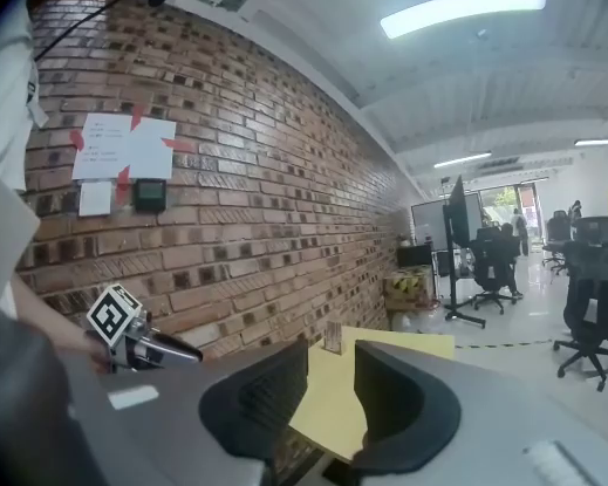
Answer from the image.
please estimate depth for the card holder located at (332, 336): About 28.1 inches.
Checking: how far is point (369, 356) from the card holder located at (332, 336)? About 28.7 inches.
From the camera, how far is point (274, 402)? About 2.7 inches.
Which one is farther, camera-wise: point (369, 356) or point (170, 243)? Point (170, 243).
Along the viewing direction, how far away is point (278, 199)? About 30.8 inches.
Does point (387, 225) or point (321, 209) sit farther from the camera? Point (387, 225).
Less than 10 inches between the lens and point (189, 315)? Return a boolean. False
